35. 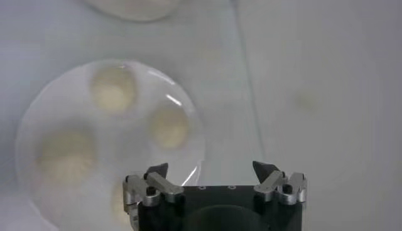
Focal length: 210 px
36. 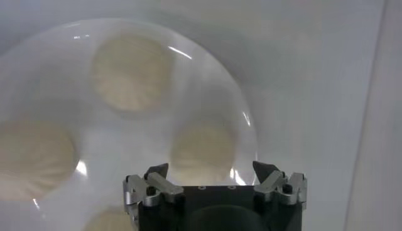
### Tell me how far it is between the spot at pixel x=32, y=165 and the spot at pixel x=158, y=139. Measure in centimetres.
13.5

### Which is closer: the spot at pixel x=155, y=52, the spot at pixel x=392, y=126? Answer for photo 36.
spot at pixel x=155, y=52

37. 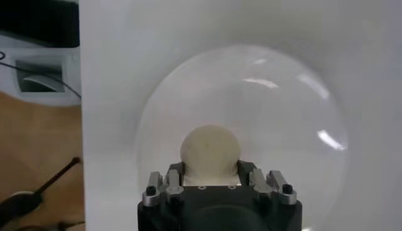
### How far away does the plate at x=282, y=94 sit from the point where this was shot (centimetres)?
31.3

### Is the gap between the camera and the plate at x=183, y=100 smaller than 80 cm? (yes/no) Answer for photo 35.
Yes.

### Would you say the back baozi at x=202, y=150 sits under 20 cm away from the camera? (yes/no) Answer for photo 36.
No.

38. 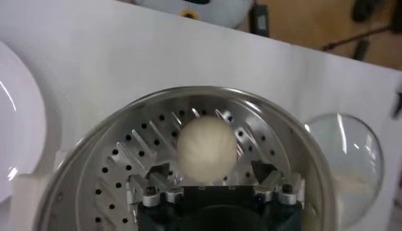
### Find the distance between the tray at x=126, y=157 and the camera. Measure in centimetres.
24.5

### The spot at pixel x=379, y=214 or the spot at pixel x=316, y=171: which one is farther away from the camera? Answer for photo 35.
spot at pixel x=316, y=171

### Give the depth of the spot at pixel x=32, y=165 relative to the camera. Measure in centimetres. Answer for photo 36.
22.0

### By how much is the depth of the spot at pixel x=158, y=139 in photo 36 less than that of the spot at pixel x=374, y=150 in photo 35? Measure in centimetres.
10.7

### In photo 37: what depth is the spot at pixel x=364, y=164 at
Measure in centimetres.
33.1

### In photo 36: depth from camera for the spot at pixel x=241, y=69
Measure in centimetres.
27.9

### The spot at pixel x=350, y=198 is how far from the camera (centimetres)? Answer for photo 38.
48.8

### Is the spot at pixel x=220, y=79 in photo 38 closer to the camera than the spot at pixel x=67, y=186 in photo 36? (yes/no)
No.

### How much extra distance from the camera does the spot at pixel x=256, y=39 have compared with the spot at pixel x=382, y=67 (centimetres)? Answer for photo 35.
21.2

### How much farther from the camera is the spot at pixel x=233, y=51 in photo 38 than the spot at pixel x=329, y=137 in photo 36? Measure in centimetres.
8.8

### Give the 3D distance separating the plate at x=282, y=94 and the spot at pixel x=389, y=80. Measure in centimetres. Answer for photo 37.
18.1

